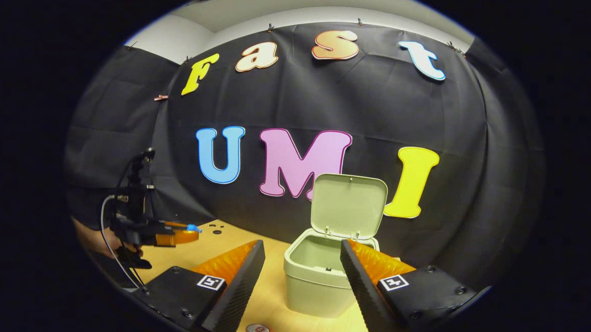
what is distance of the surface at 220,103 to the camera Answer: 0.672 m
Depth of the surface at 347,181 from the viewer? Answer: 0.377 m
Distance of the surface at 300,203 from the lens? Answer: 0.617 m
